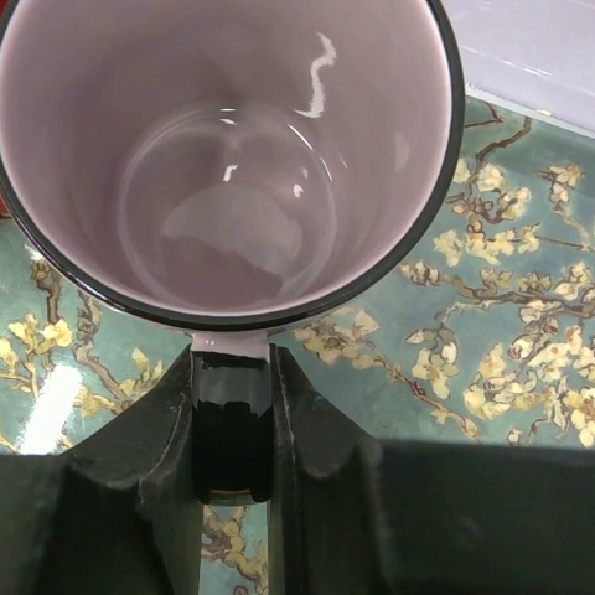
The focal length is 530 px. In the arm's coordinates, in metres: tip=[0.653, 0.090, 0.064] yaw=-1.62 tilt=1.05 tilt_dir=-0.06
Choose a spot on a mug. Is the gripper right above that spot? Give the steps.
Mug: pixel (224, 135)
Going straight down, the gripper lands at: (215, 358)
Offset right in the image: about 0.003 m
Offset up in the image: about 0.060 m
Image right, in the arm's axes = (cos(yaw), sin(yaw)) = (cos(-1.62), sin(-1.62)) = (-0.049, -0.999)
Image up, in the arm's axes = (-sin(yaw), cos(yaw)) = (0.999, -0.049)
Move = offset right * image right + offset up * image up = 0.003 * (-0.049, -0.999) + 0.060 * (0.999, -0.049) = (0.060, -0.006) m
Target = tip + move = (0.653, 0.090) + (0.060, -0.006) = (0.713, 0.084) m
Length of the move = sqrt(0.060^2 + (-0.006)^2) = 0.060 m
Lined up (within 0.02 m)? 0.060 >= 0.02, so no
